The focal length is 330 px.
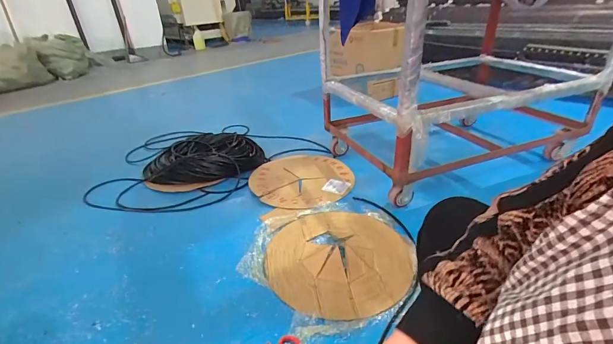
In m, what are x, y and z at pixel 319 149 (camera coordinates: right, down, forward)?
(0.068, -0.119, 1.760)

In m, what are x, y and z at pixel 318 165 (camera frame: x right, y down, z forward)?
(0.059, -0.033, 1.590)

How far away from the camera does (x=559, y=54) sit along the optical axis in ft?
7.319

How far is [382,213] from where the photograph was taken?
1.239 meters

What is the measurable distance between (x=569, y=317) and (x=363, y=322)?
74.2 centimetres

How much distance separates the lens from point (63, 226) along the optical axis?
1.322 meters

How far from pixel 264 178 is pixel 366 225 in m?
0.537

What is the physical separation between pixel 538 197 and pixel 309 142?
156.5 cm

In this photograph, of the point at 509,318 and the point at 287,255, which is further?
the point at 287,255

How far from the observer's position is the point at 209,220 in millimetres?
1264

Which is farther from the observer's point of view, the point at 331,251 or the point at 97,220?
the point at 97,220

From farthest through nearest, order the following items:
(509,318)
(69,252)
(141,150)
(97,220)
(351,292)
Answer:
(141,150)
(97,220)
(69,252)
(351,292)
(509,318)

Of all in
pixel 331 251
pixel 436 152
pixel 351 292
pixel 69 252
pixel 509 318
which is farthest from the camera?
pixel 436 152

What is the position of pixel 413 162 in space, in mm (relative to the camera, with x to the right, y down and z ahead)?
(369, -34, 1139)

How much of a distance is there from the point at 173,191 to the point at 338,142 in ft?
2.636

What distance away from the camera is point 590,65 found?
211.3 cm

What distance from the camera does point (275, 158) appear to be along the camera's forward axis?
1690 mm

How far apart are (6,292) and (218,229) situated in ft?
2.114

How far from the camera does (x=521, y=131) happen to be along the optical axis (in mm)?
1857

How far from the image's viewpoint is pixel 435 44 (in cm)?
256.8

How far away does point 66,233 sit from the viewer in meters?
1.271

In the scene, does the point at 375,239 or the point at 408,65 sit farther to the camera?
the point at 375,239

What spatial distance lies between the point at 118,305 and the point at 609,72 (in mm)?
1910
